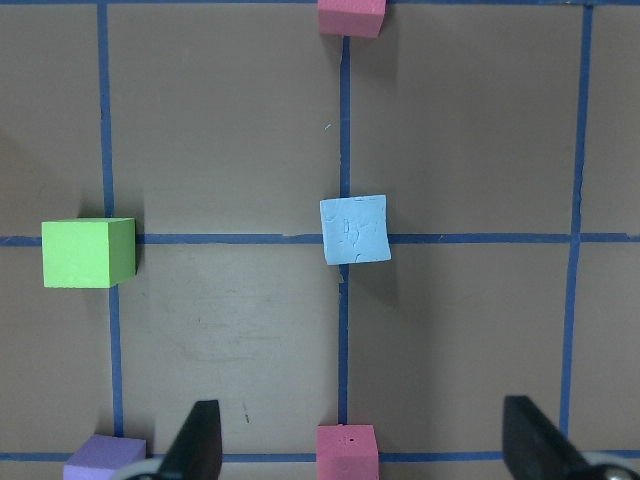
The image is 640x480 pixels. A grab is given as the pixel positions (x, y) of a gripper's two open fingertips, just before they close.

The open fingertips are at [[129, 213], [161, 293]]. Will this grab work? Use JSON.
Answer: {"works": false, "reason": "slips"}

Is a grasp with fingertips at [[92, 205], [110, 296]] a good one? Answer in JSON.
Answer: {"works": true}

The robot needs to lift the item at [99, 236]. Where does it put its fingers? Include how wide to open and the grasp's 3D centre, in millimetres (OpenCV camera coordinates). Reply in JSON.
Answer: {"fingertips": [[86, 290], [101, 212]], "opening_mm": 77, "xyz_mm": [-220, 10, 447]}

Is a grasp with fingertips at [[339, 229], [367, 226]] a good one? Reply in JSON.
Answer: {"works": false, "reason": "too_narrow"}

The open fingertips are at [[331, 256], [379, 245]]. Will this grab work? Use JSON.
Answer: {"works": false, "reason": "too_narrow"}

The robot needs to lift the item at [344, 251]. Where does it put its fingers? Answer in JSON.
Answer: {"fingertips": [[313, 231], [393, 224]]}

